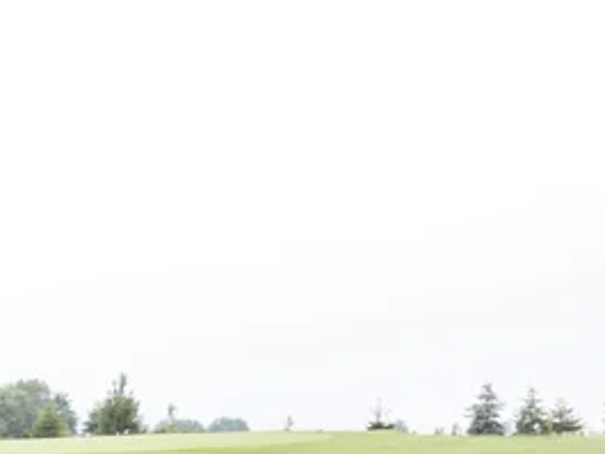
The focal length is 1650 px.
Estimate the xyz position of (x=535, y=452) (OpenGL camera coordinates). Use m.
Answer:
(3.57, -3.46, -25.56)

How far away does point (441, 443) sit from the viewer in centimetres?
2917

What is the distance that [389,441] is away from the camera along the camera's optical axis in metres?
30.2

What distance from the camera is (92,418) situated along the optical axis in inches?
2331

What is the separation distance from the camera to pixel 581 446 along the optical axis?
90.5 ft

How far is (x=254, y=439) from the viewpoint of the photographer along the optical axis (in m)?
32.6

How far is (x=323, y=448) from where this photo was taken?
2853 centimetres

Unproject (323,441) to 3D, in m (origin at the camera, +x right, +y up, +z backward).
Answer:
(0.38, -3.99, -30.90)

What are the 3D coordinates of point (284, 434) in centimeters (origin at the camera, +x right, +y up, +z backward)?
(-38, -425, -3398)

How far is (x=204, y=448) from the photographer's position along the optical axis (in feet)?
100

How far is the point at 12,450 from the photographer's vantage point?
3026cm

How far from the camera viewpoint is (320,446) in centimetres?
2930

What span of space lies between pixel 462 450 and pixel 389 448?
1.67 metres
